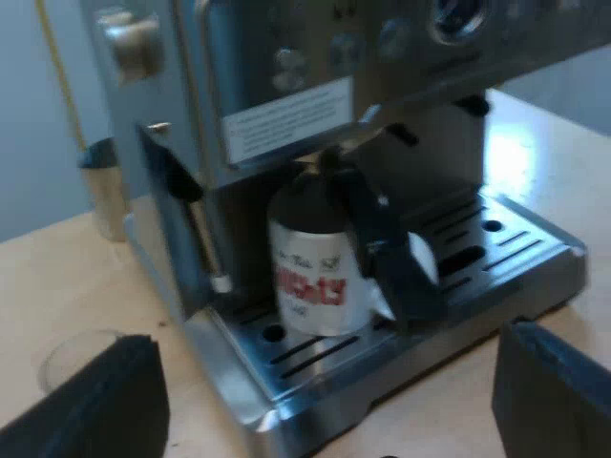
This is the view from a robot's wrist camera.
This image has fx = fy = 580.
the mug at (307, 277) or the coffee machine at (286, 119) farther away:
The mug.
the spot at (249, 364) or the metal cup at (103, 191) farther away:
The metal cup at (103, 191).
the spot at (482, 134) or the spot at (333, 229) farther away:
The spot at (482, 134).
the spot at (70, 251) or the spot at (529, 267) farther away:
The spot at (70, 251).
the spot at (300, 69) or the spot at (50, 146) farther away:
The spot at (50, 146).
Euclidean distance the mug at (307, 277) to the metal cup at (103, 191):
0.31 m.
